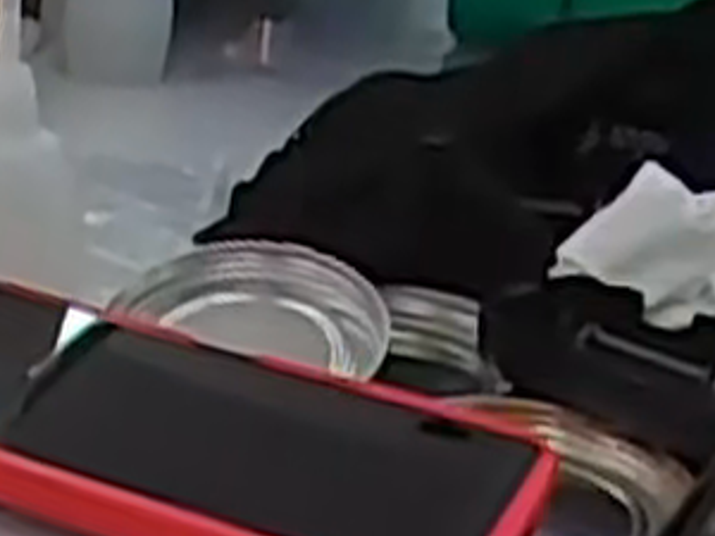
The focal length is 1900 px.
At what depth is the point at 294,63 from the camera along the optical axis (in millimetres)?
1138

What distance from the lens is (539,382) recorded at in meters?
0.512

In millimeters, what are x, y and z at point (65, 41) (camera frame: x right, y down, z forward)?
(-120, -94, 780)

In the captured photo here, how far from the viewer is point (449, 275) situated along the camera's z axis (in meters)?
0.576

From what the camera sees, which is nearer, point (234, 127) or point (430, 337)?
point (430, 337)

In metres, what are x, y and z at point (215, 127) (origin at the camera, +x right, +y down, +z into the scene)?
(-0.059, -0.059, 0.797)

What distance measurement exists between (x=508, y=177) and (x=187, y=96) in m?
0.232

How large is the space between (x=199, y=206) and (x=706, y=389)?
173mm

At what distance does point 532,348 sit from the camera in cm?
52.1

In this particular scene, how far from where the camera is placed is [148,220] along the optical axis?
1.935 feet

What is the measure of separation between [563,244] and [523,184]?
0.048 m

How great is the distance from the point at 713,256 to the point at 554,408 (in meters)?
0.073

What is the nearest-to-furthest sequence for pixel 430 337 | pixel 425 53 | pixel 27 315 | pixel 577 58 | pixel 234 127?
pixel 27 315 < pixel 430 337 < pixel 577 58 < pixel 234 127 < pixel 425 53

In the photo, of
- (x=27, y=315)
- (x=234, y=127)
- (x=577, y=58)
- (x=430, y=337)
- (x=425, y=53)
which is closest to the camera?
(x=27, y=315)

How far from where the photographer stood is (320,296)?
546 mm

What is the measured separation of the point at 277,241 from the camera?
0.553m

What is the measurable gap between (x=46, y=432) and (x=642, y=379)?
0.165 m

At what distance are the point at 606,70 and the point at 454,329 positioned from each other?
0.457 ft

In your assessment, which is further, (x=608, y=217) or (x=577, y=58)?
(x=577, y=58)

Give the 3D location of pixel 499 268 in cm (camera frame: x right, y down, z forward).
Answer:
(4.1, 0.0, 56.7)

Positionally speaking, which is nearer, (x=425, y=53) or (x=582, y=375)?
(x=582, y=375)

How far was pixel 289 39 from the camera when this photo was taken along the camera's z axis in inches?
43.80

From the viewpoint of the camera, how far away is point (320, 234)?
55.2 cm
